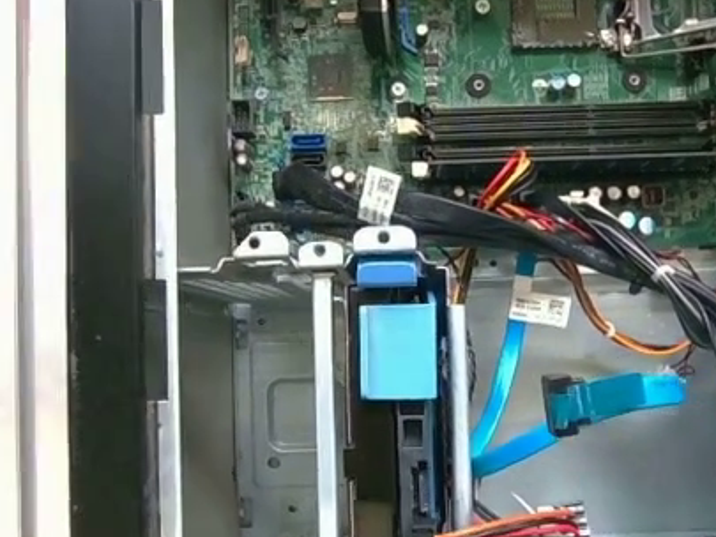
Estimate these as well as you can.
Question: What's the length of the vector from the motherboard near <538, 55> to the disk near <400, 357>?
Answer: Around 21.2cm

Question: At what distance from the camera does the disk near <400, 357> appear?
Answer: Around 19.2cm

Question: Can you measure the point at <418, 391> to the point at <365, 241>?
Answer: Around 4.4cm

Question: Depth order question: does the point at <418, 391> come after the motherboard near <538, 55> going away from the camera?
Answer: No

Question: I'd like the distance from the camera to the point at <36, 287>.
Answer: Around 36.8cm

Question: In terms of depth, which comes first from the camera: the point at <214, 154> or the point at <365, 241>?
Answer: The point at <365, 241>

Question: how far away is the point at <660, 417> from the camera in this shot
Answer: Around 33.7cm

